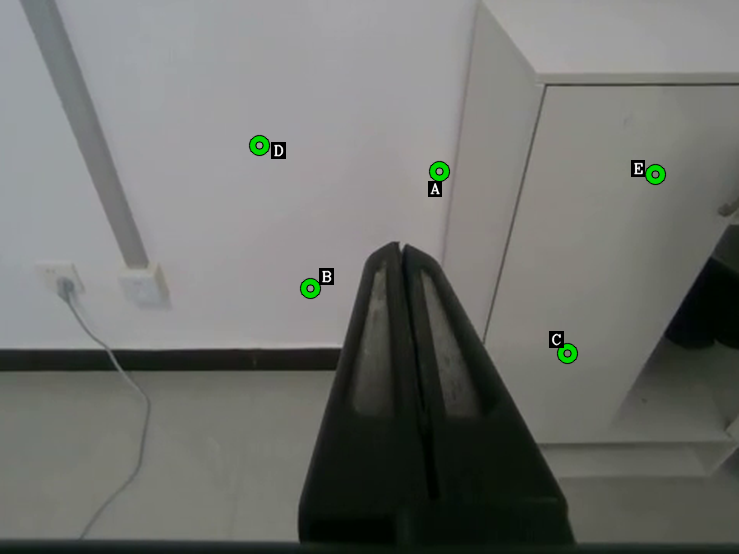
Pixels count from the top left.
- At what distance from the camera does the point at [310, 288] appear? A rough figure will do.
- 34 inches
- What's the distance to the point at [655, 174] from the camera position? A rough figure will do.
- 18 inches
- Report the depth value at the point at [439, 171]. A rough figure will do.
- 28 inches
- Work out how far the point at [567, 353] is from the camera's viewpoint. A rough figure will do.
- 24 inches
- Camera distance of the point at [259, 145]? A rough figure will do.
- 27 inches
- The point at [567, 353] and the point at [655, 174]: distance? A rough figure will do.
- 10 inches
